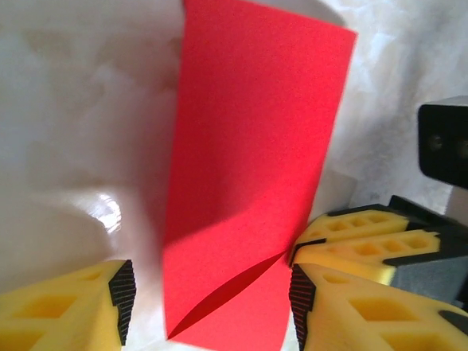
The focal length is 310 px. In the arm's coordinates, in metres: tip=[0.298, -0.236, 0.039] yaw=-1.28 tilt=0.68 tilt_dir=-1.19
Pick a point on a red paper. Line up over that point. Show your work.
Red paper: at (255, 168)
Where the gripper would land: (169, 237)
Error right in the image: about 0.037 m
Error up in the image: about 0.019 m
Image right, in the arm's axes = (cos(yaw), sin(yaw)) = (cos(-1.28), sin(-1.28)) = (0.287, -0.958)
Image up, in the arm's axes = (-sin(yaw), cos(yaw)) = (0.958, 0.287)
Move = error right * image right + error up * image up = 0.037 * (0.287, -0.958) + 0.019 * (0.958, 0.287) = (0.029, -0.030) m
Target = tip + move = (0.298, -0.236) + (0.029, -0.030) = (0.327, -0.266) m
Length of the move = sqrt(0.029^2 + (-0.030)^2) = 0.042 m
Lined up before moving (within 0.02 m)? 0.042 >= 0.02, so no
